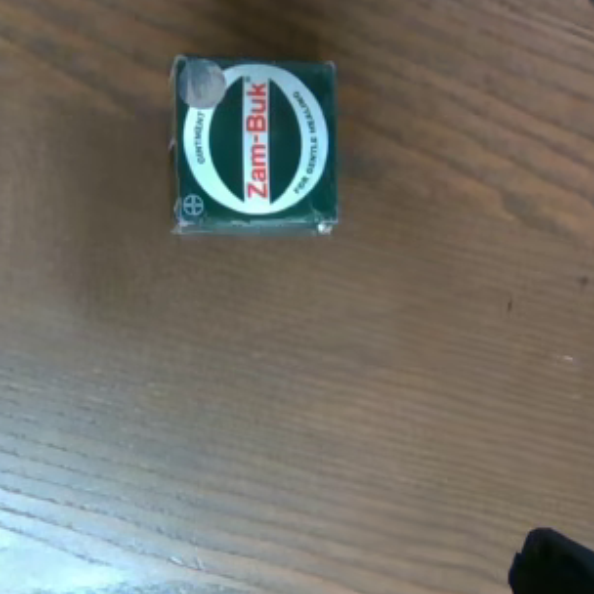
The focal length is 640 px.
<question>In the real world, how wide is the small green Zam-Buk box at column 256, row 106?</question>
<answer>roughly 0.062 meters</answer>
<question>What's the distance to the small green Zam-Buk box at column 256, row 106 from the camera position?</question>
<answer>roughly 0.239 meters</answer>
